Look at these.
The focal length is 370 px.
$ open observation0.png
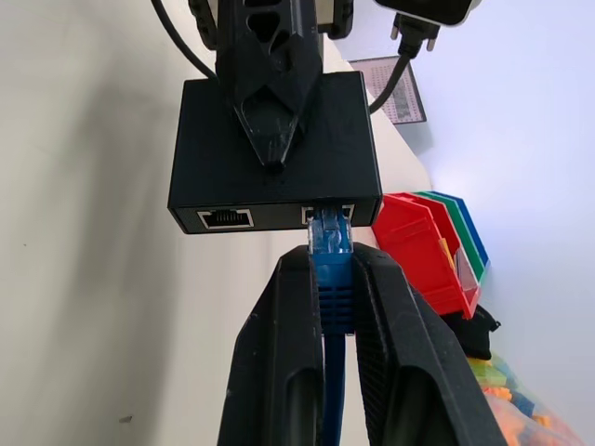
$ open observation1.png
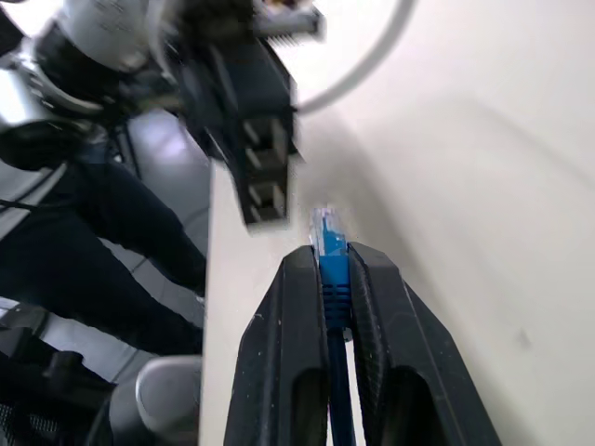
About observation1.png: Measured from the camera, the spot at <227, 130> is 13.0cm away.
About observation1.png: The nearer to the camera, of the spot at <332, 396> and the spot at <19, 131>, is the spot at <332, 396>.
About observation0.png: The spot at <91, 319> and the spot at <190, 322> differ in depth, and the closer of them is the spot at <91, 319>.
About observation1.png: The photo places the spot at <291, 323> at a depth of 6.4cm.
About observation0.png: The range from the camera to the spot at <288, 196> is 10.6cm.
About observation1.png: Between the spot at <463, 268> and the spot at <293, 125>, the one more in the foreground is the spot at <293, 125>.
